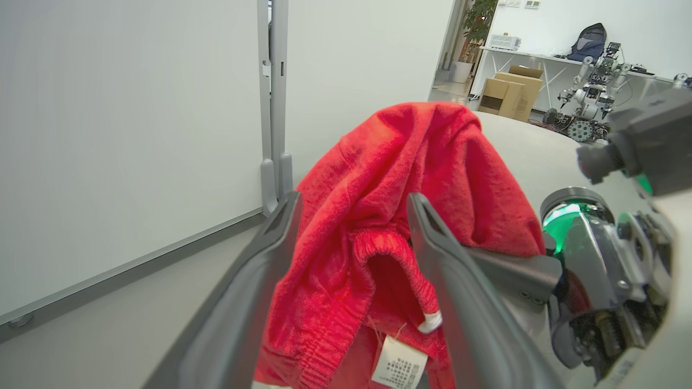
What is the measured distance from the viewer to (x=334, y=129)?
95.5 centimetres

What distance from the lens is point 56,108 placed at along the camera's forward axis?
39.6 centimetres

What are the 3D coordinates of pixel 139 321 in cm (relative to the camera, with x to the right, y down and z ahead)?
(-44.5, 29.3, 54.1)

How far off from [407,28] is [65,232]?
3.953 ft

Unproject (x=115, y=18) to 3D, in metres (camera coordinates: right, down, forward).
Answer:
(-0.380, -0.272, 0.409)

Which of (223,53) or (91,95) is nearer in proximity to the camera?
(91,95)

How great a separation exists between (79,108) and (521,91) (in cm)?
300.5

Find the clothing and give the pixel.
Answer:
[400,178]

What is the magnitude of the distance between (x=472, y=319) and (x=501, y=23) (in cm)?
448.4

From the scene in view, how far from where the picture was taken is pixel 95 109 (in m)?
0.44

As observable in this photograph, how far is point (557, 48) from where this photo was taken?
312.1cm

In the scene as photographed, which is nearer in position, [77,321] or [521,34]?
[77,321]

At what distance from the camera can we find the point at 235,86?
61.6 cm

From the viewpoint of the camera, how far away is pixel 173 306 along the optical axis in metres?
0.58

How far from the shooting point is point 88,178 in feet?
1.52

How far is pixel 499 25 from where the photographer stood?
11.275ft

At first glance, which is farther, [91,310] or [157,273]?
[157,273]

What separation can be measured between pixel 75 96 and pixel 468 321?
614 mm
